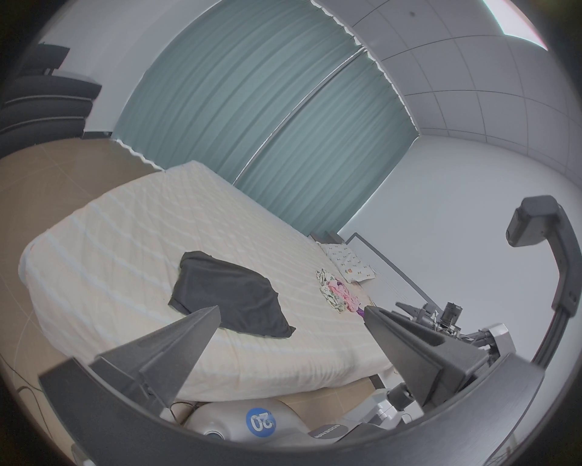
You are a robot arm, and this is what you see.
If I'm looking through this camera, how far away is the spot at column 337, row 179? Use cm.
around 201 centimeters
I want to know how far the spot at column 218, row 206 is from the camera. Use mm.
around 830 millimeters
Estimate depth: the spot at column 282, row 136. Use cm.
around 160 centimeters
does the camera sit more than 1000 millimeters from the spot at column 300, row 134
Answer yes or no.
yes
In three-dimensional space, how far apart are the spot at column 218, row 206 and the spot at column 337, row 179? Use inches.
around 66 inches
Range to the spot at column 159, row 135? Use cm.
around 123 centimeters
